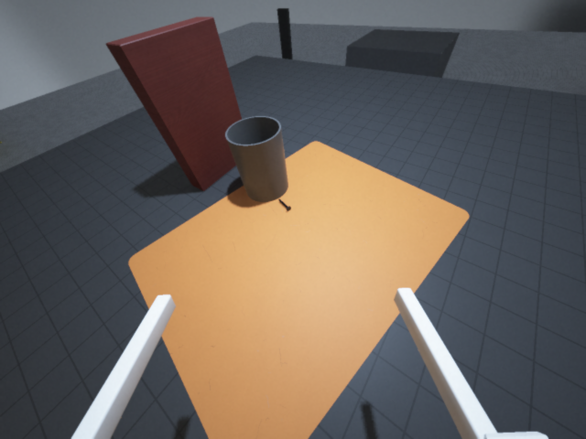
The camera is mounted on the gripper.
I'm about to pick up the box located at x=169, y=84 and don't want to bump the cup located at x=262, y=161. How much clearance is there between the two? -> 48 mm
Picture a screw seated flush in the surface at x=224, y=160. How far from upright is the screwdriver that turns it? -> 90°
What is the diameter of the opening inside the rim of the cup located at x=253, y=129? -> 63 mm
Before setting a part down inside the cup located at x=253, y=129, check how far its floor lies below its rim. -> 89 mm
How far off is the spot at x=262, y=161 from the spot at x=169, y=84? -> 130 mm
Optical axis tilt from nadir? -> 39°
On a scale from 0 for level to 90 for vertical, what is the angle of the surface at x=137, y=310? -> 0°
